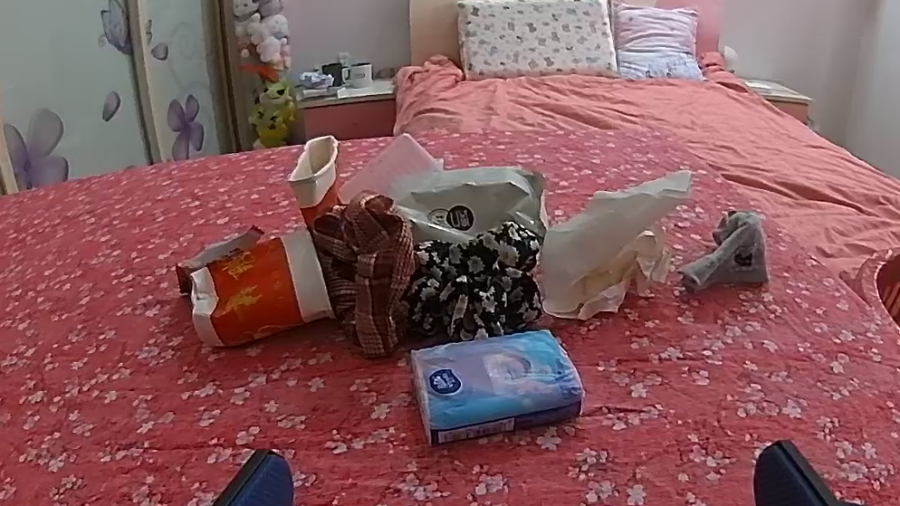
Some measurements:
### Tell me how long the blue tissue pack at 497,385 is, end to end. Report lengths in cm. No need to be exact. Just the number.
7

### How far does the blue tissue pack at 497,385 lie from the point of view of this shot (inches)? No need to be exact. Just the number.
10

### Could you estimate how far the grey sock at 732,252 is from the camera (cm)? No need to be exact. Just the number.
36

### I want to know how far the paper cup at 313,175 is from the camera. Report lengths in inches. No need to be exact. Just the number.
13

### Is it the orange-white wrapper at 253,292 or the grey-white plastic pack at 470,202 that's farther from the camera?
grey-white plastic pack

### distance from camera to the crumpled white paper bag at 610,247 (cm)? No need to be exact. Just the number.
31

